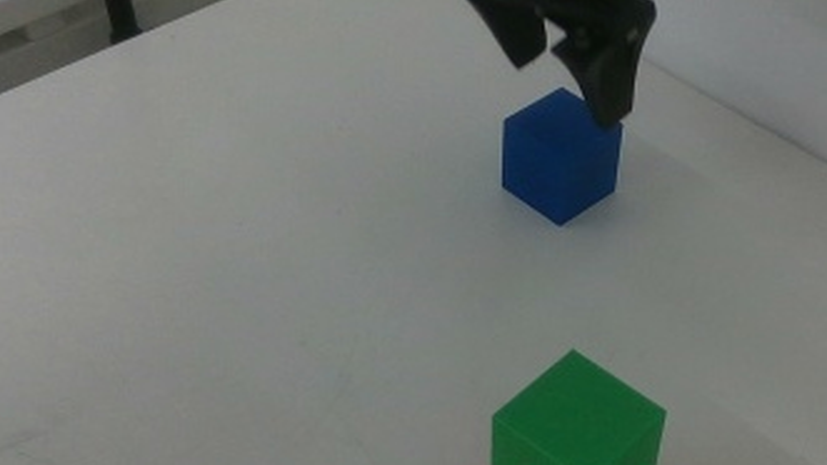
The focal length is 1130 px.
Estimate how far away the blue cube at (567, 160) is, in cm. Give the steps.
Real span ≈ 7.7 cm
Edges: (506, 120), (610, 189)
Span in the image = √((610 - 506)² + (189 - 120)²) = 125 px
Depth = focal length × real span / span in the image = 1130 × 7.7 / 125 = 69.6 cm
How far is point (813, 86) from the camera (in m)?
0.70
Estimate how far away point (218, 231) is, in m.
0.65
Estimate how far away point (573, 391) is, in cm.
45.0
